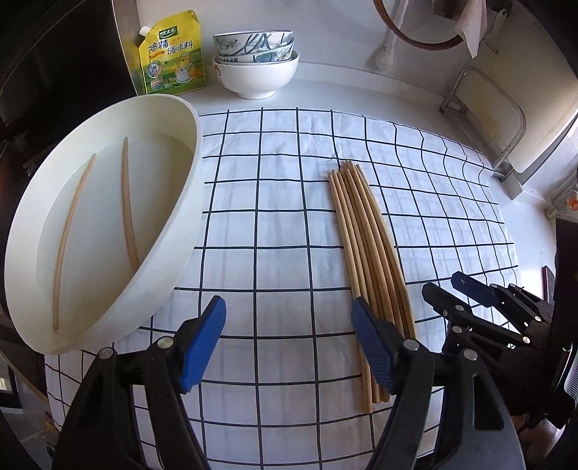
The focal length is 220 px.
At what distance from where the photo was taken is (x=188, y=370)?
0.217 feet

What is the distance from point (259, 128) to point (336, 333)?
24.8 cm

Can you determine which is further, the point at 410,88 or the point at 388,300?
the point at 410,88

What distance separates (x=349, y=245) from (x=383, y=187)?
3.83 inches

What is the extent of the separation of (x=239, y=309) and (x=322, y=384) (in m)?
0.092

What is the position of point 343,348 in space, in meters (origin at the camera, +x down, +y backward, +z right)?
(0.087, -0.163, 0.045)

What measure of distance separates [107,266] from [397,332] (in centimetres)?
22.1

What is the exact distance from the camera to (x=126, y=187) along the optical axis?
0.598 feet

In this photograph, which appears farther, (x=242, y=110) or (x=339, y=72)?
(x=339, y=72)

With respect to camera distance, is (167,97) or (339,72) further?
(339,72)

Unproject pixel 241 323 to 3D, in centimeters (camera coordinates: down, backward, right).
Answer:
(6.5, -16.6, -3.8)

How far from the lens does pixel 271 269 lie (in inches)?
7.36

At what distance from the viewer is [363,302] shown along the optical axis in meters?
0.108

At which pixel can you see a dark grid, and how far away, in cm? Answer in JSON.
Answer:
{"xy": [275, 203], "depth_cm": 21.6}

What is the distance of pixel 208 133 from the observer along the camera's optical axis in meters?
0.250

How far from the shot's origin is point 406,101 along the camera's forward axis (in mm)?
365

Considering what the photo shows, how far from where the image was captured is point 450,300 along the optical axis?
132 millimetres

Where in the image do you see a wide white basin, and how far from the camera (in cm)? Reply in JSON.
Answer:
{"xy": [188, 203], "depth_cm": 12.7}

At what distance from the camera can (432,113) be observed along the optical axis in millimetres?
363

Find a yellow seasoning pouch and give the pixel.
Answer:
(173,54)
